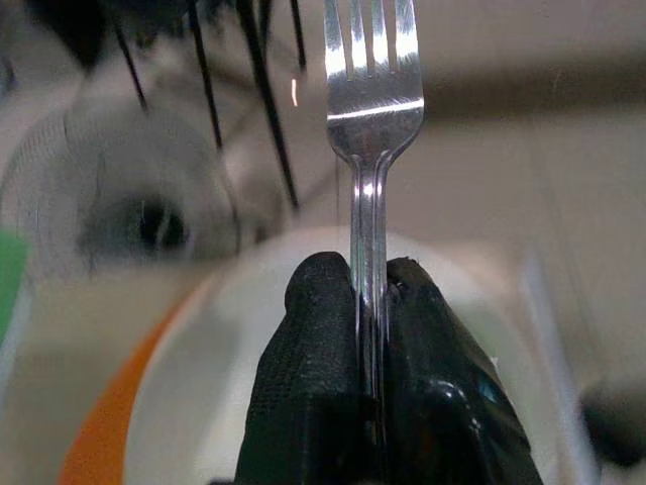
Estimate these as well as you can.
Input: Is the silver fork at [370, 152] nearer the camera than the spot at [96, 170] is?
Output: Yes
Input: Which is farther out, the spot at [610, 340] or the spot at [92, 154]?
Output: spot at [610, 340]
Input: Quick one: depth of the spot at [350, 114]? (in m) Number only.
Output: 0.117
Input: i need the depth for the spot at [300, 269]
(in m) Number only.
Output: 0.091
Input: Is the spot at [369, 27] further back in the scene than the spot at [418, 288]?
Output: Yes
